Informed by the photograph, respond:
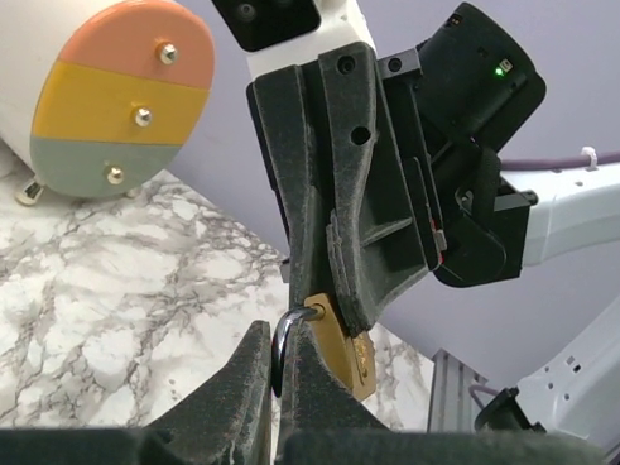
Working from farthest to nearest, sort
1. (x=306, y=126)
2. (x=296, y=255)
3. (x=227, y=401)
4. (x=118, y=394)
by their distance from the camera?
(x=118, y=394), (x=306, y=126), (x=296, y=255), (x=227, y=401)

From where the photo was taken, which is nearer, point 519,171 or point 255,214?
point 519,171

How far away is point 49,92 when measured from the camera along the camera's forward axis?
1.667ft

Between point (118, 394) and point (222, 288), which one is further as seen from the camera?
point (222, 288)

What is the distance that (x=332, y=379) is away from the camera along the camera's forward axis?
10.0 cm

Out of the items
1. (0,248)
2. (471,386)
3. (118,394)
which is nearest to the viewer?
(118,394)

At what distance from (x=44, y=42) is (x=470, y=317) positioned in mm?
658

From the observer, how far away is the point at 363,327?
17.2cm

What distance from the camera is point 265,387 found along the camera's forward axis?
0.098 m

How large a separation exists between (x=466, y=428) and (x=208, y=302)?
384 mm

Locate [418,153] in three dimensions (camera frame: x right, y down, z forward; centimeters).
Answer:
(4.9, -3.5, 24.8)

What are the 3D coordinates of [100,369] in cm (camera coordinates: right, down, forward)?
(-18.1, 11.8, 46.4)

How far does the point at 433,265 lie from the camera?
23.8 centimetres

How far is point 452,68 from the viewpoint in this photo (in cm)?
30.4

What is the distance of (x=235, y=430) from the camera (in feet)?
0.248

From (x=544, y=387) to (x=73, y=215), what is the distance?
0.530 metres

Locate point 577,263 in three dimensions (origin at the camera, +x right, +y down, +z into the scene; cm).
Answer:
(38.0, 4.5, 77.3)

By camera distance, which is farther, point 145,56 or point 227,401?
point 145,56

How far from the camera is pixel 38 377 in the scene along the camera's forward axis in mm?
423

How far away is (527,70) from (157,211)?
54.5 cm

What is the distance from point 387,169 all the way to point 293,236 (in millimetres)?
60

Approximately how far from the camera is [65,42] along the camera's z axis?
49.6 cm

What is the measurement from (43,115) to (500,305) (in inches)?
25.70
